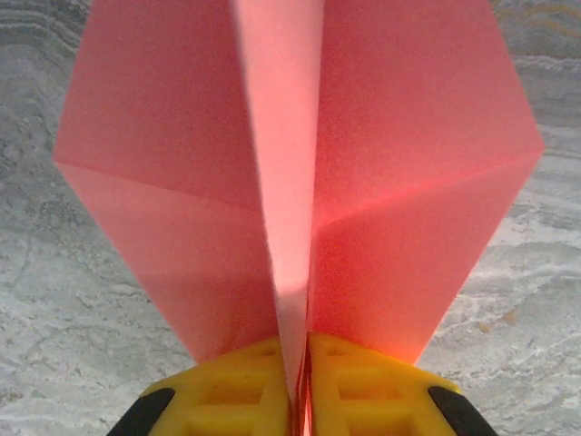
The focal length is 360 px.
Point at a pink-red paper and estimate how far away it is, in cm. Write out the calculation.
Position in the image: (361, 113)
Edge pixels: (82, 200), (512, 200)
Size in the image = 512 − 82 = 430 px
True size ≈ 11.1 cm
Depth = focal length × true size ÷ size in the image = 360 × 11.1 ÷ 430 = 9.3 cm
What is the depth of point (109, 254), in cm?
9.5
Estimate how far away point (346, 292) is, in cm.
9.3
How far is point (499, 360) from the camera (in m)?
0.106
